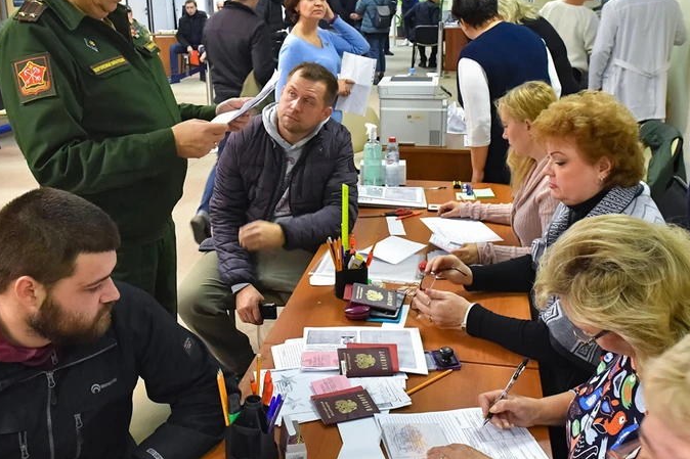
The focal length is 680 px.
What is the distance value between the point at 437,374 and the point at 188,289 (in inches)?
53.5

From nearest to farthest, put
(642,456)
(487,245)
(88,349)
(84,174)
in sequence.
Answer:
(642,456) < (88,349) < (84,174) < (487,245)

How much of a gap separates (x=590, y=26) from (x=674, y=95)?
101 centimetres

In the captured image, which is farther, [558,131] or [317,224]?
[317,224]

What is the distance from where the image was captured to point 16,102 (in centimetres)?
182

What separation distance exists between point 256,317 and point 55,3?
1214mm

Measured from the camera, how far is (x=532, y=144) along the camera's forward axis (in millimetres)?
2438

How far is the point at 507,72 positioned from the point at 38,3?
2105mm

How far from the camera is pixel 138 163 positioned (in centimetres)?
187

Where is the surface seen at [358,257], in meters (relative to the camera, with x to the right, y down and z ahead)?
(0.04, 0.08, 2.09)

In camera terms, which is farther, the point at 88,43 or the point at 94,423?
the point at 88,43

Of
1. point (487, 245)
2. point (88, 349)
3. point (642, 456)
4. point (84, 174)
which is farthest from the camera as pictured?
point (487, 245)

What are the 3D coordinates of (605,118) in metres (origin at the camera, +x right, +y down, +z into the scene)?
(0.69, -0.30, 1.79)

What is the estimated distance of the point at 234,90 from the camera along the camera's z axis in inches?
200

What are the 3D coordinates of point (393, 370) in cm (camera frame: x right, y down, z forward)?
(12, 34, 163)

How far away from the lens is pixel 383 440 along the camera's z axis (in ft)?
4.59

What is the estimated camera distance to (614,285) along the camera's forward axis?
1183mm

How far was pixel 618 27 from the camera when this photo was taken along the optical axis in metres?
4.56

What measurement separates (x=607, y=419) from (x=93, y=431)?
3.37 feet

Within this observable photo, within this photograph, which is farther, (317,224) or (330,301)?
(317,224)

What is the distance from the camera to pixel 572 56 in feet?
18.5

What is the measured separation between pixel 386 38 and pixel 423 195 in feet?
27.4

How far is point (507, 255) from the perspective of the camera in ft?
7.65
